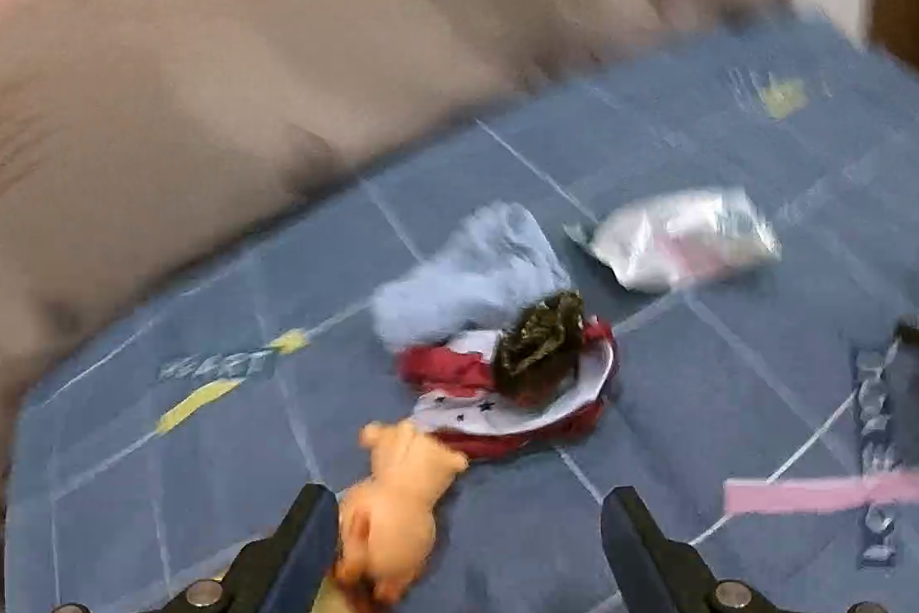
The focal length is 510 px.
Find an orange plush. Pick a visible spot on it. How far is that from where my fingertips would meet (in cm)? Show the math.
Where the fingertips would meet: at (467, 488), depth: about 13.1 cm
Orange plush: at (387, 513), depth: about 21.6 cm
Ahead = object depth - fingertip depth = 21.6 - 13.1 = 8.5 cm
Right of the fingertips: about -3.6 cm
Down from the fingertips: about 3.5 cm
Total distance = sqrt(ahead^2 + right^2 + down^2) = sqrt(8.5^2 + (-3.6)^2 + 3.5^2) = 9.9 cm
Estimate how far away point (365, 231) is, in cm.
42.1
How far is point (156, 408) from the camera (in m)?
0.352
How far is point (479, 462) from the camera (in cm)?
27.2
